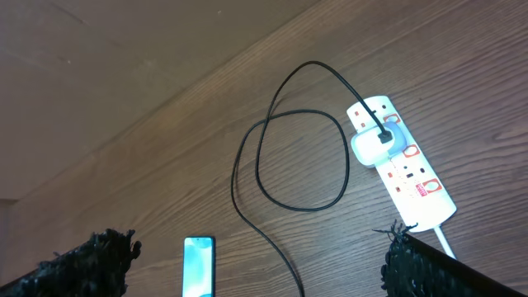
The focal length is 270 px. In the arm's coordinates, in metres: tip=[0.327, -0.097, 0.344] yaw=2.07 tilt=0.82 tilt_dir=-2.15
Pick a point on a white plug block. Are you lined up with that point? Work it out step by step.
White plug block: at (422, 200)
Going straight down, the gripper lands at: (369, 228)
Offset right in the picture ≈ 0.074 m
Offset up in the picture ≈ 0.037 m
Picture right, in the arm's axes = (cos(yaw), sin(yaw)) = (cos(2.07), sin(2.07)) = (-0.479, 0.878)
Picture up, in the arm's axes = (-sin(yaw), cos(yaw)) = (-0.878, -0.479)
Move = offset right × picture right + offset up × picture up = 0.074 × (-0.479, 0.878) + 0.037 × (-0.878, -0.479) = (-0.068, 0.047) m
New position = tip + move = (0.327, -0.097) + (-0.068, 0.047) = (0.259, -0.050) m
Distance to move = √((-0.068)² + 0.047²) = 0.083 m
Lined up (within 0.02 m)? 0.083 ≥ 0.02, so no
